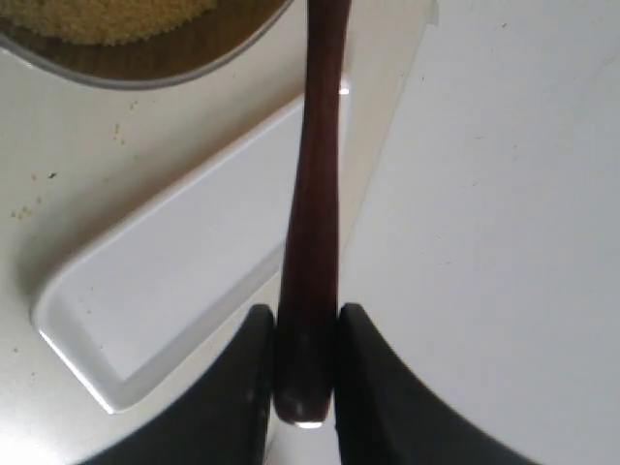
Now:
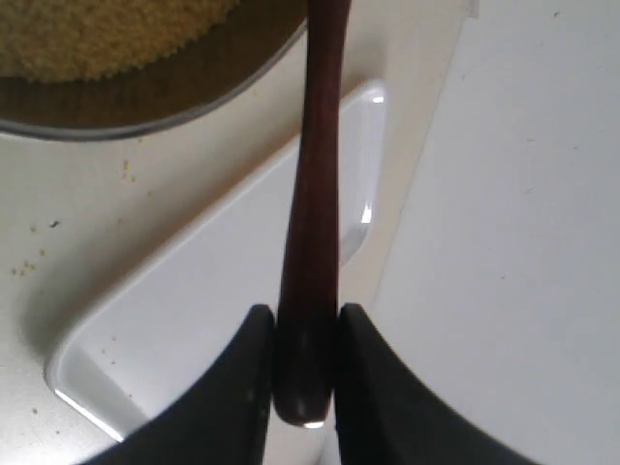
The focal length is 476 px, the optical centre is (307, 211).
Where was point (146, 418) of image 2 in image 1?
[116, 375]
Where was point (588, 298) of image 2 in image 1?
[521, 285]
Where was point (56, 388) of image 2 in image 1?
[39, 329]
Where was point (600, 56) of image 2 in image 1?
[538, 67]
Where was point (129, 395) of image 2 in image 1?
[100, 347]
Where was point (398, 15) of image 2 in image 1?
[364, 17]
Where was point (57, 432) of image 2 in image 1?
[33, 374]
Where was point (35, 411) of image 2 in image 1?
[15, 350]
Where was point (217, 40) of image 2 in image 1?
[209, 22]
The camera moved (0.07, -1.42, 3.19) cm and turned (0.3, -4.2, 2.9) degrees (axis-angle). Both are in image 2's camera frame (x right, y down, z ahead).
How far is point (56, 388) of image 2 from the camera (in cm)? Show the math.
Match in image 1: (39, 329)
Lens distortion: small
With the camera's turn undone = (39, 329) rotated by (-0.3, 4.2, -2.9) degrees = (89, 339)
Shift in y = 339 - 388 = -49 px
Pixels from centre = 339 - 211 = 128 px
Depth = (focal length * move down - pixels from centre * move ahead) / shift = (476 * (-1.42) - 128 * 3.19) / (-49) = (-675.92 - 408.32) / (-49) = -1084.24 / (-49) = 22.1 cm
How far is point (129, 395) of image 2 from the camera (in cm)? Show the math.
Match in image 1: (100, 347)
Lens distortion: small
With the camera's turn undone = (100, 347) rotated by (-0.3, 4.2, -2.9) degrees = (147, 355)
Shift in y = 355 - 395 = -40 px
Pixels from centre = 355 - 211 = 144 px
Depth = (focal length * move down - pixels from centre * move ahead) / shift = (476 * (-1.42) - 144 * 3.19) / (-40) = (-675.92 - 459.36) / (-40) = -1135.28 / (-40) = 28.4 cm
